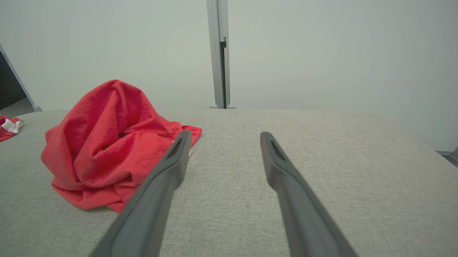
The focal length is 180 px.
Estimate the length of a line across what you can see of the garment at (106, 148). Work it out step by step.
True span ≈ 16.1 cm
Edge pixels: (59, 193), (152, 107)
Apparent span = √((152 − 59)² + (193 − 107)²) = 127 px
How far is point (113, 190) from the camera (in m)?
0.194
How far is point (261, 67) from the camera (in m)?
0.639
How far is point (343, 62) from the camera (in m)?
0.582
